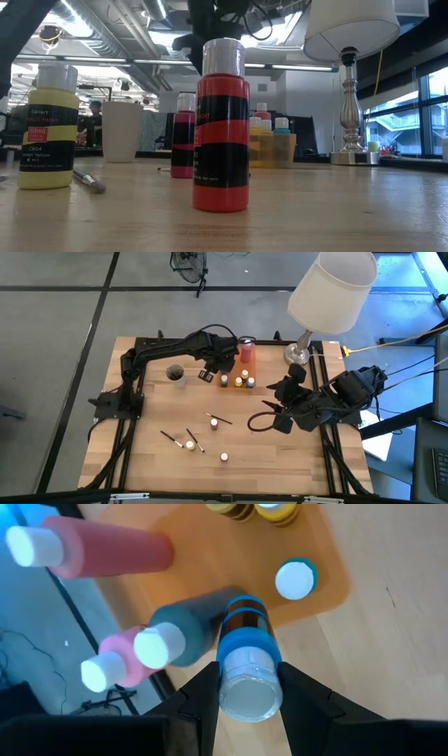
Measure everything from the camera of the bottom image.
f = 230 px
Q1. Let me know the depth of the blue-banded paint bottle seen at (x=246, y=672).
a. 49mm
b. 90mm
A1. b. 90mm

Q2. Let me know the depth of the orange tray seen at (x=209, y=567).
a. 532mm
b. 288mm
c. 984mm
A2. b. 288mm

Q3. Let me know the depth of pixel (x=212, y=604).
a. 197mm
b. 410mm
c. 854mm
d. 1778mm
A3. a. 197mm

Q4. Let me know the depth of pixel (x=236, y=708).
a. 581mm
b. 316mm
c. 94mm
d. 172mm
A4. c. 94mm

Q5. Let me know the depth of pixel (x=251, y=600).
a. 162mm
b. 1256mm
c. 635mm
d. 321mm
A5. a. 162mm

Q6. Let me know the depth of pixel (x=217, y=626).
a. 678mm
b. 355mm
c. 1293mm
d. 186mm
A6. d. 186mm

